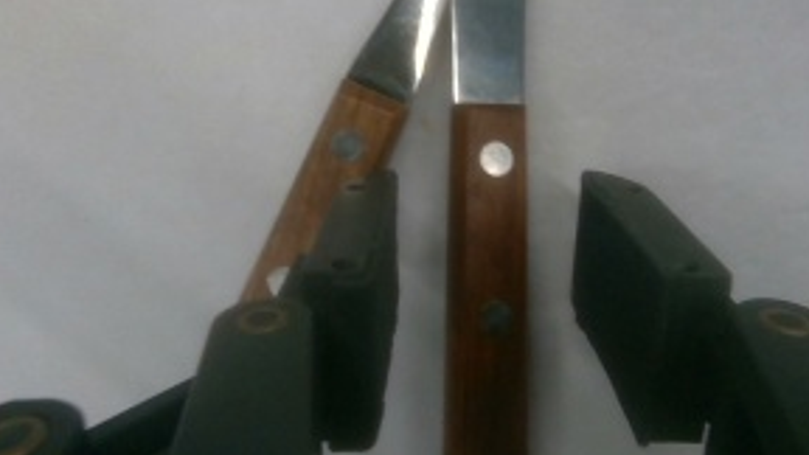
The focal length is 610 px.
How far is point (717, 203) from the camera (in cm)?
11.5
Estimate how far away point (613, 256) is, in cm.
8.3
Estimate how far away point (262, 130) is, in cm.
12.2
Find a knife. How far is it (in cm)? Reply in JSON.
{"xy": [492, 226], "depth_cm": 10.5}
